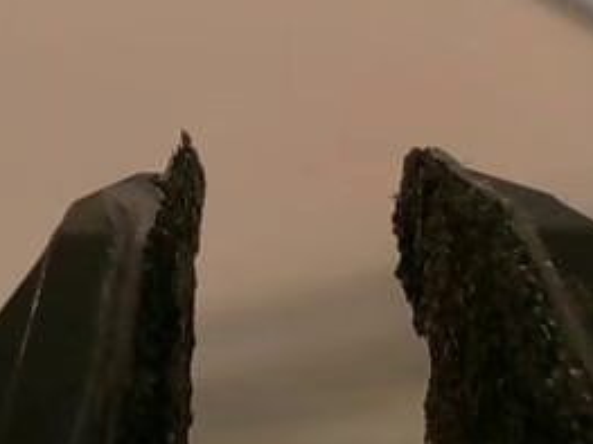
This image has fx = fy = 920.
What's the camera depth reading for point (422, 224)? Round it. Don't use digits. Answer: eleven centimetres
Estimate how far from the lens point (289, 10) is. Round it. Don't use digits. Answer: thirty-six centimetres
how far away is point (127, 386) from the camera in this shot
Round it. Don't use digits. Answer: seven centimetres
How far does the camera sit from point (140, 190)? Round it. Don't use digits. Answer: nine centimetres
